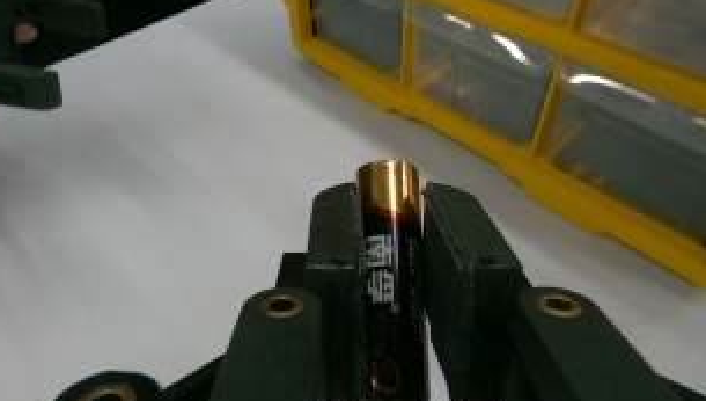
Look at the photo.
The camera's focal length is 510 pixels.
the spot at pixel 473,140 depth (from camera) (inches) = 14.7
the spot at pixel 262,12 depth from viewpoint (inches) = 22.3
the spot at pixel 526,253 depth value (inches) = 12.7
